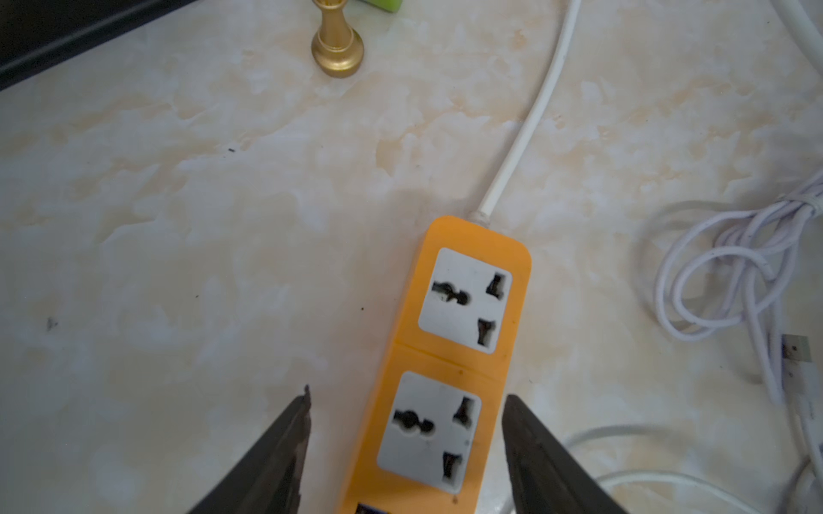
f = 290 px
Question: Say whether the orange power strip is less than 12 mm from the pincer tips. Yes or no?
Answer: No

